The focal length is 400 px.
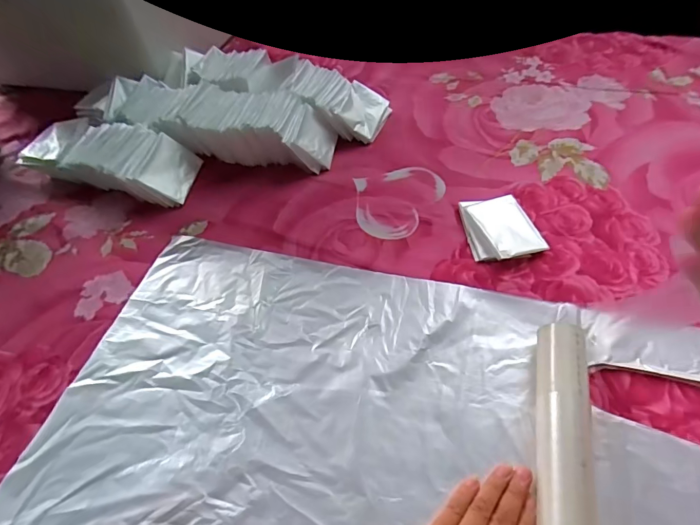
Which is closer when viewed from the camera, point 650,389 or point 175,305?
point 650,389

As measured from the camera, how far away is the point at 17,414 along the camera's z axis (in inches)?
14.58

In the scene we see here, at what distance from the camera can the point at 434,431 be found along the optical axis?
331 mm

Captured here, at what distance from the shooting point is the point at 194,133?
0.534 m

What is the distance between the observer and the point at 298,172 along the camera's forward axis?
1.774ft

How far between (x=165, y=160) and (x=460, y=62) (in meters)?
0.485

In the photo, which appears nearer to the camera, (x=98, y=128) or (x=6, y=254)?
(x=6, y=254)

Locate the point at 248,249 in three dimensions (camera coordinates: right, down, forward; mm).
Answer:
(-117, -15, 467)

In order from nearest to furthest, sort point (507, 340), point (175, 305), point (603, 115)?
point (507, 340)
point (175, 305)
point (603, 115)

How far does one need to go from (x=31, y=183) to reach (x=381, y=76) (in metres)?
0.531

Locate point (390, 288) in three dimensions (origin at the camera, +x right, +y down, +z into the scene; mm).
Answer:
(43, 28, 420)

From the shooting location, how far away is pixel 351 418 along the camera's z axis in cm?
34.4

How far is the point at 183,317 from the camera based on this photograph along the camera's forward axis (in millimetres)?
421

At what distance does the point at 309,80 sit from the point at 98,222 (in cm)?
34.0

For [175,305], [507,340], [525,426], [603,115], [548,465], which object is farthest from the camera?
[603,115]

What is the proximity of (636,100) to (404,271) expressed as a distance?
44.9 centimetres

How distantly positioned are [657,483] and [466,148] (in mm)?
412

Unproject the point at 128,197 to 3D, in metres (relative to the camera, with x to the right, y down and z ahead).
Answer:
(-0.288, -0.085, 0.531)

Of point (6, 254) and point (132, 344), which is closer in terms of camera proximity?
point (132, 344)

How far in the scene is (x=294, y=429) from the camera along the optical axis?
346 millimetres

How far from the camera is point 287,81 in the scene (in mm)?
573

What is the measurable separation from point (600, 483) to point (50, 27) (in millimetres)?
1083

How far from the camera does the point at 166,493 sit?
1.063 feet
